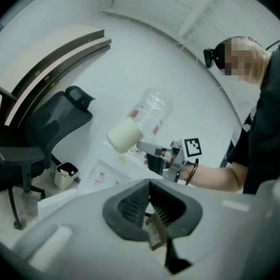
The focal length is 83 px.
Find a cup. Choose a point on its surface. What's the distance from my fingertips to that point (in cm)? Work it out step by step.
Where the fingertips would meet: at (151, 175), depth ≈ 11.0 cm
Cup: at (123, 135), depth ≈ 22.1 cm
Ahead = object depth − fingertip depth = 22.1 − 11.0 = 11.1 cm
Right of the fingertips ≈ -6.8 cm
Down from the fingertips ≈ -6.0 cm
Distance = √(ahead² + right² + down²) = √(11.1² + (-6.8)² + (-6.0)²) = 14.3 cm
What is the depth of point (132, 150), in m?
0.56
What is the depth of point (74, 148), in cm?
78.5
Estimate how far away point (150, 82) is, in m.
0.97
